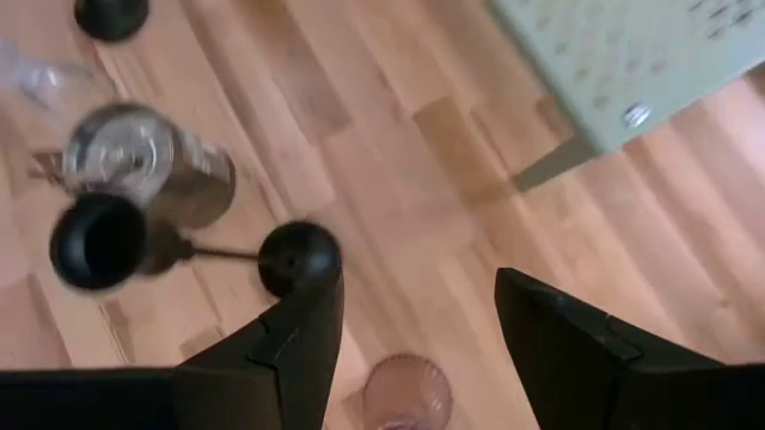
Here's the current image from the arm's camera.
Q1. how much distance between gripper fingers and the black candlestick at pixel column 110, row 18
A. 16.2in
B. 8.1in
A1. A.

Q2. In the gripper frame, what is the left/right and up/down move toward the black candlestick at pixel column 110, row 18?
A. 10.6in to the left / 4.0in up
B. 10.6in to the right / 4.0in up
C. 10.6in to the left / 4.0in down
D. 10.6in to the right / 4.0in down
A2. A.

